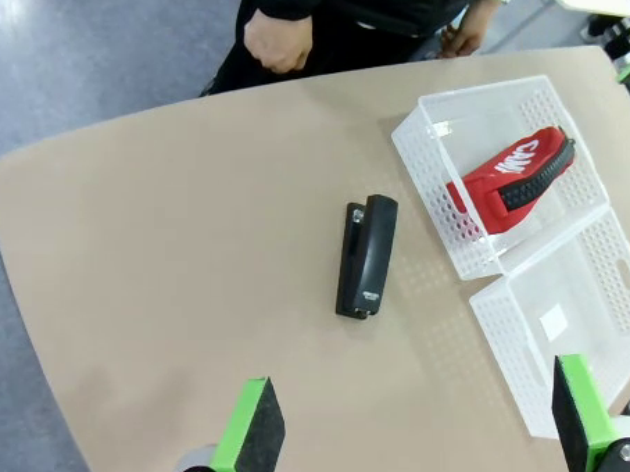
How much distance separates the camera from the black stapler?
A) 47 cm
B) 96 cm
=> A)
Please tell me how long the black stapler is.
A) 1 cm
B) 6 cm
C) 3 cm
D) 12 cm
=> D)
